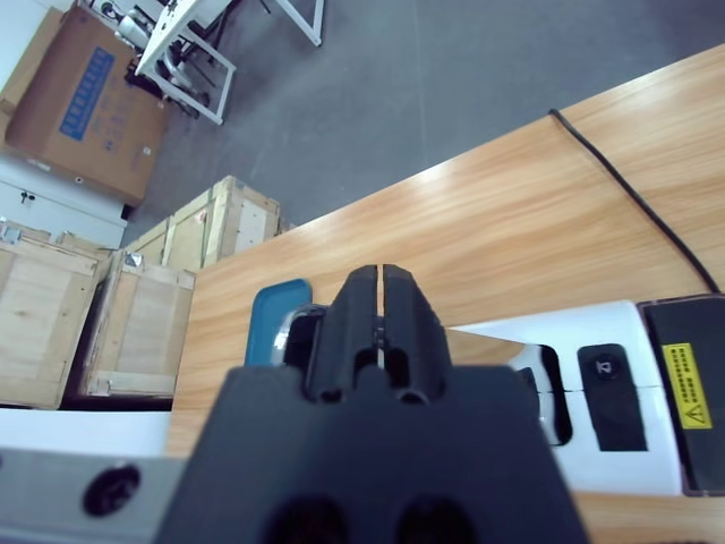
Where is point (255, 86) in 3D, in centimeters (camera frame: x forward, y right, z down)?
(290.8, -100.8, -175.0)

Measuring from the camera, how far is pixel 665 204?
0.35m

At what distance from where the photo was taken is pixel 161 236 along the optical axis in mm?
2063

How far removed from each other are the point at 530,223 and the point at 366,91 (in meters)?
1.89

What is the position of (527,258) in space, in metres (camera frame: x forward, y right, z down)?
(0.416, 0.192, -0.036)

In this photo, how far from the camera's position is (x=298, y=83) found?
2472 mm

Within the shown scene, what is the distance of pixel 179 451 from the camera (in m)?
0.73

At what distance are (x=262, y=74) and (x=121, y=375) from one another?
2832 mm

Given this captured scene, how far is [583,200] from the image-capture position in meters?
0.40

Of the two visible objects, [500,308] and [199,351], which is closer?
[500,308]

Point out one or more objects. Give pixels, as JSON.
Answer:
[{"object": "machine", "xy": [589, 443]}]

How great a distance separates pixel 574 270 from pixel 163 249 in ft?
7.18

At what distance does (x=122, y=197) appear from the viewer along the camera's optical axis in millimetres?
3935

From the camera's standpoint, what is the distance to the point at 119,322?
3.443 ft

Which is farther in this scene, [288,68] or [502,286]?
[288,68]

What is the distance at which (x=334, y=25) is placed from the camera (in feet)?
7.89

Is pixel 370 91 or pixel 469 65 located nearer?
pixel 469 65

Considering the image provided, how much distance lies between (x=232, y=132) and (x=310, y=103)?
3.306 ft
